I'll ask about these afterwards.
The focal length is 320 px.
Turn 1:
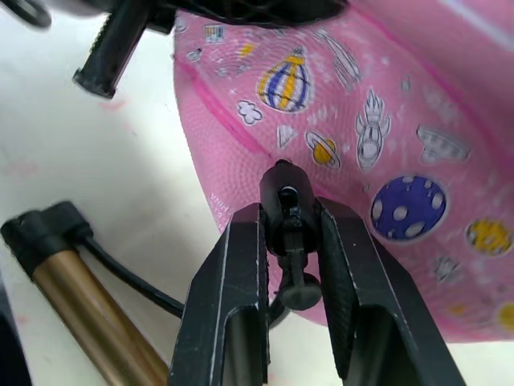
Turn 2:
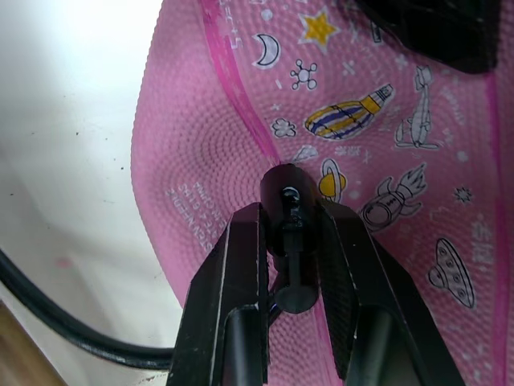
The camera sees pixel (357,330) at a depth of 6.1 centimeters.
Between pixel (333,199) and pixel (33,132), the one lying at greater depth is pixel (33,132).
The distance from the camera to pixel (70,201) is 15.1 centimeters.
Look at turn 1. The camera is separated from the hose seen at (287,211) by 9.1 centimeters.
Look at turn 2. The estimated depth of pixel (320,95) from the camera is 8.9 centimeters.
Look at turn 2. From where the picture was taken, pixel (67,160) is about 14.9 centimeters away.
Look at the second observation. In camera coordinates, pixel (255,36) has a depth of 8.2 centimeters.
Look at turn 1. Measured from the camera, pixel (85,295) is 19.3 centimeters away.
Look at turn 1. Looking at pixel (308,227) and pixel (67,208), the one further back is pixel (67,208).
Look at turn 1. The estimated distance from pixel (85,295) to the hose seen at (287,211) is 16.5 centimeters.
